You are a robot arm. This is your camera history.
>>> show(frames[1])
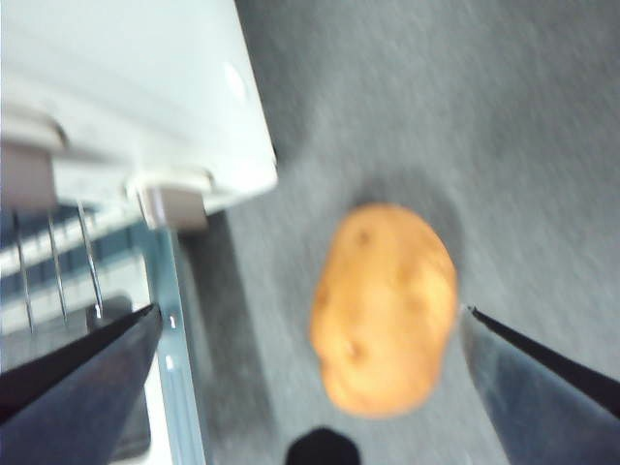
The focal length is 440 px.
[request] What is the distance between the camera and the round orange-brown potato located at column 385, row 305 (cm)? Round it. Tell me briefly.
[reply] Roughly 18 cm.
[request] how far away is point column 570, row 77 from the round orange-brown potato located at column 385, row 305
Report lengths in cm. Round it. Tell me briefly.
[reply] I get 14 cm.
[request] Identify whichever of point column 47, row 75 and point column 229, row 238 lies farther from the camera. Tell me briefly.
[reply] Point column 229, row 238 is more distant.
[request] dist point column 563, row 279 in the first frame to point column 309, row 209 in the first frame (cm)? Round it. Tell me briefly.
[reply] Somewhere around 13 cm.
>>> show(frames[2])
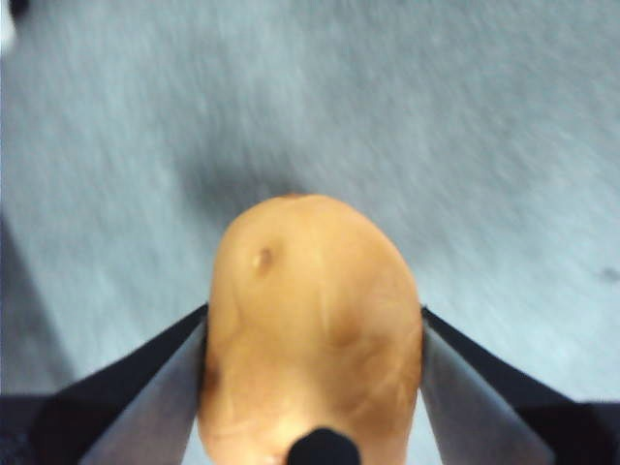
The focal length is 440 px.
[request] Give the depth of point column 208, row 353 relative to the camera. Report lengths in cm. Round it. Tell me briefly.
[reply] Estimated at 11 cm.
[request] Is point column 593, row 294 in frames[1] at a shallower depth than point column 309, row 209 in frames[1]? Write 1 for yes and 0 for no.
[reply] 1
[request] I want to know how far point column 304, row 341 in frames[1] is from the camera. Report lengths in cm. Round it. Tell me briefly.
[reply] Point column 304, row 341 in frames[1] sits about 25 cm away.
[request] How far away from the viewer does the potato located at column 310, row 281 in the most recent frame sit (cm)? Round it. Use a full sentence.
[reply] The camera is 9 cm from the potato located at column 310, row 281 in the most recent frame.
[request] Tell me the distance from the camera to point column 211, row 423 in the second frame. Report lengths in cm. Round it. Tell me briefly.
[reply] It's roughly 10 cm from the lens.
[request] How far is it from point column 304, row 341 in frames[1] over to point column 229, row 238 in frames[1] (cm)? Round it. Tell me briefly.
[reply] Roughly 8 cm.
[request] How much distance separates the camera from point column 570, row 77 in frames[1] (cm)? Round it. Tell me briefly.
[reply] Approximately 21 cm.
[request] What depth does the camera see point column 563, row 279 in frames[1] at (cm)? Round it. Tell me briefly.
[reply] Its depth is about 21 cm.
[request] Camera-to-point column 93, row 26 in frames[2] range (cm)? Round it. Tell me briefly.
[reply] It's roughly 15 cm from the lens.
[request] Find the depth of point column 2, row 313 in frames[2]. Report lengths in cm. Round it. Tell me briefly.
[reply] About 17 cm.
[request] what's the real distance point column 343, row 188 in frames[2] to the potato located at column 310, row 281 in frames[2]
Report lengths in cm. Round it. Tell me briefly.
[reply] ~7 cm
